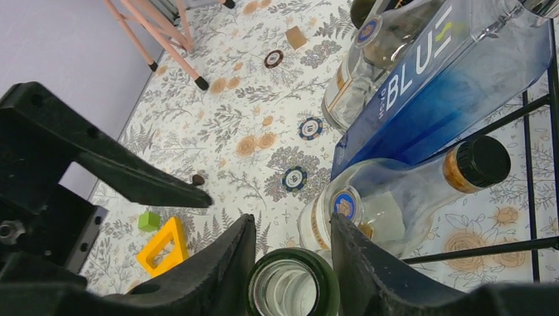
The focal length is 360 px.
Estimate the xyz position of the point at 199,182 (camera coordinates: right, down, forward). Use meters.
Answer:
(-0.134, 0.041, 0.611)

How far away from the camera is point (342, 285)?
108 millimetres

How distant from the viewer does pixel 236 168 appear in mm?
592

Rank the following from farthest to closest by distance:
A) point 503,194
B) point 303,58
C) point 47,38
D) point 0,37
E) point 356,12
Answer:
point 47,38, point 0,37, point 303,58, point 356,12, point 503,194

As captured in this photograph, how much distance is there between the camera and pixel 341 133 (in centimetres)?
50.7

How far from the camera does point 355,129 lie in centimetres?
38.6

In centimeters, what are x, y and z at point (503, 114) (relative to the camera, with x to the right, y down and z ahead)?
(26.2, -5.1, 40.8)

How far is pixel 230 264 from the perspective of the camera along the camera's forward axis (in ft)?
0.306

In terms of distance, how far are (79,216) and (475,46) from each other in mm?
267

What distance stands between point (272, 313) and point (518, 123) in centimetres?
40.2

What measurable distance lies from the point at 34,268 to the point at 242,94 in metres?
0.511

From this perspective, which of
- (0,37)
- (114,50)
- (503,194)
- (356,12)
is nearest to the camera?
(503,194)

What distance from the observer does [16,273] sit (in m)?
0.189

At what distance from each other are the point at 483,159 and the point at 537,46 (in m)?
0.074

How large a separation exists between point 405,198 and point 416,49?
112 millimetres

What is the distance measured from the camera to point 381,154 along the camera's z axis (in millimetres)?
337

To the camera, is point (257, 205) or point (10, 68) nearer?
point (257, 205)

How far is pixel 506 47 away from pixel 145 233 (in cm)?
60.5

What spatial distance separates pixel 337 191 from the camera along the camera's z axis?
294 millimetres

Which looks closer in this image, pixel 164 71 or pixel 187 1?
pixel 164 71

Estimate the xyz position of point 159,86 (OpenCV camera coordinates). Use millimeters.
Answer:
(-274, -163, 843)

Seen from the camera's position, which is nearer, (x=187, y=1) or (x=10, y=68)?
(x=10, y=68)

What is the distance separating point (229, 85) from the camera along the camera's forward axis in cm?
70.3
